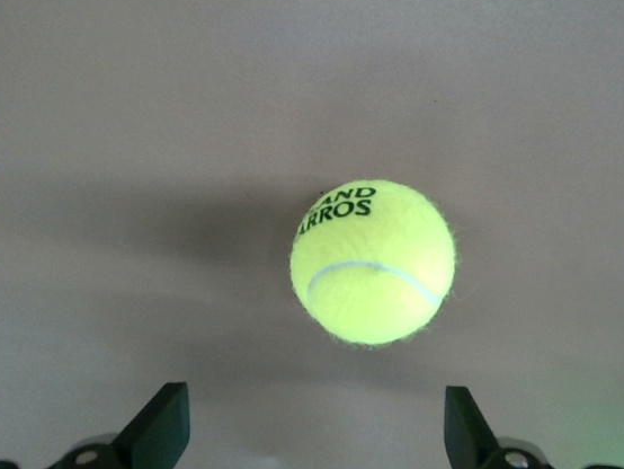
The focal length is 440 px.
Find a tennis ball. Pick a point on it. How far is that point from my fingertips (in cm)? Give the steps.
Where the fingertips would meet: pixel (321, 396), depth ≈ 16.4 cm
Tennis ball: pixel (373, 249), depth ≈ 15.3 cm
Ahead = object depth - fingertip depth = 15.3 - 16.4 = -1.1 cm
Right of the fingertips ≈ 1.9 cm
Down from the fingertips ≈ -5.5 cm
Straight-line distance = sqrt(ahead^2 + right^2 + down^2) = sqrt((-1.1)^2 + 1.9^2 + (-5.5)^2) = 5.9 cm
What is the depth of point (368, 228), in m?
0.15
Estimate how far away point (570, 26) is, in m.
0.18
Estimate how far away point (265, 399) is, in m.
0.25
